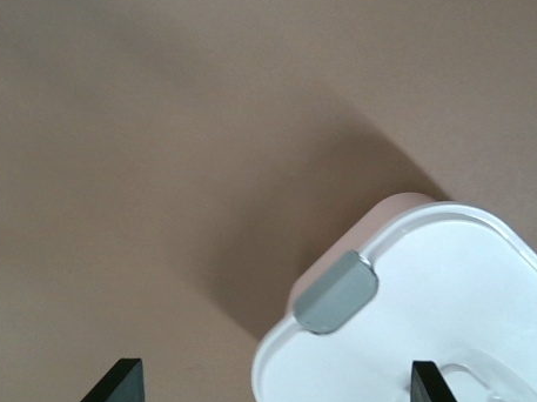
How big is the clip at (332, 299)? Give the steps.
Actual size ~ 6.7 cm
Endpoints: (303, 328), (370, 264)
Apparent size = sqrt((370 - 303)**2 + (328 - 264)**2) = 93 px
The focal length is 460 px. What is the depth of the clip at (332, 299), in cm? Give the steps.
Distance from the camera = focal length * actual size / apparent size = 460 * 6.7 / 93 = 33.1 cm
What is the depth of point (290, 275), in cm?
48.7
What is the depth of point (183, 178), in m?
0.457
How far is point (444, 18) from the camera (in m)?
0.410
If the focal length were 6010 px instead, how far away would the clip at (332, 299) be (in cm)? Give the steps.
Distance from the camera = focal length * actual size / apparent size = 6010 * 6.7 / 93 = 433.0 cm
